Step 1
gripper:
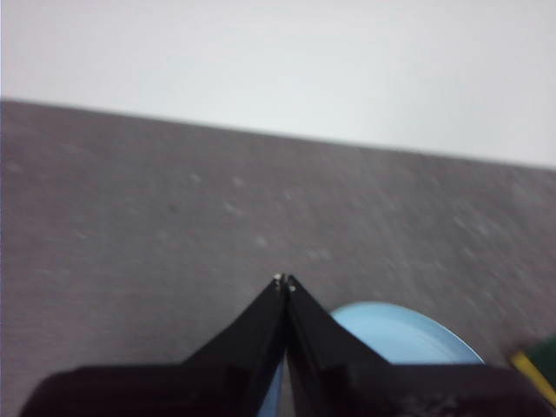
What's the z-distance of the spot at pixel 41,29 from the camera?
620 mm.
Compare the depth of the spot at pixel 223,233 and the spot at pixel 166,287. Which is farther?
The spot at pixel 223,233.
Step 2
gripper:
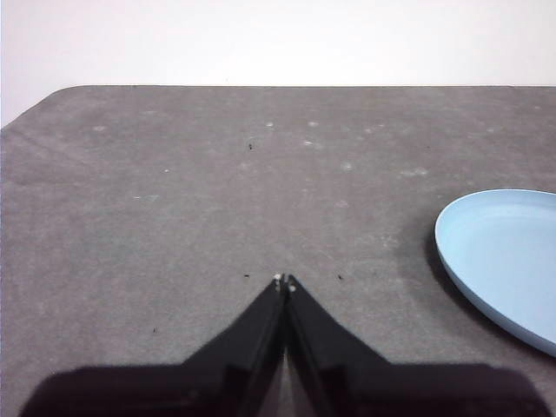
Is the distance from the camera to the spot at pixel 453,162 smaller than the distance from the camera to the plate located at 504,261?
Nope.
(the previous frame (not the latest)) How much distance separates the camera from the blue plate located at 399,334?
427 mm.
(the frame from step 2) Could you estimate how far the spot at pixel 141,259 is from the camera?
317 mm.
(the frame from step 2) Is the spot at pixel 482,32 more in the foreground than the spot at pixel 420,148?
Nope.
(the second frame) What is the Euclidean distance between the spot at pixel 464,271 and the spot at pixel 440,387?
283 mm.
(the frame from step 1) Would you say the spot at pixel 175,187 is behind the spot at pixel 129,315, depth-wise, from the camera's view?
Yep.
